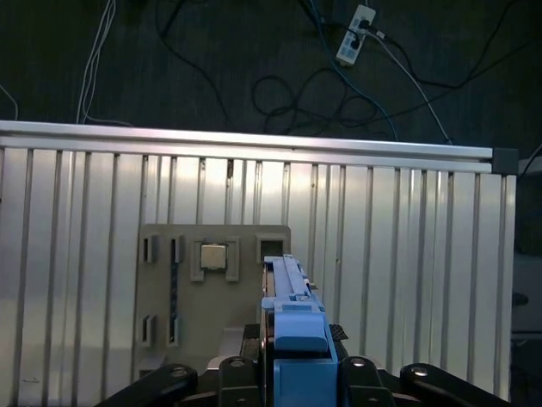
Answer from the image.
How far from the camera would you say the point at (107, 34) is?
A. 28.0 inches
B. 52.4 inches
B. 52.4 inches
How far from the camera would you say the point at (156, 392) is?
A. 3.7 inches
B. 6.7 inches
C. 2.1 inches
A. 3.7 inches
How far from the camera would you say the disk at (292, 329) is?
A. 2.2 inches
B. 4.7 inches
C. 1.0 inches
B. 4.7 inches
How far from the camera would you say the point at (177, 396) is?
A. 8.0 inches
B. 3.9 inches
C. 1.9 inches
B. 3.9 inches
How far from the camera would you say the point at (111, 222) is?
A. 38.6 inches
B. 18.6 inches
B. 18.6 inches
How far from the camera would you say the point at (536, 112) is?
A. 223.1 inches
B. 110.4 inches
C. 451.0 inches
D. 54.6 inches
D. 54.6 inches
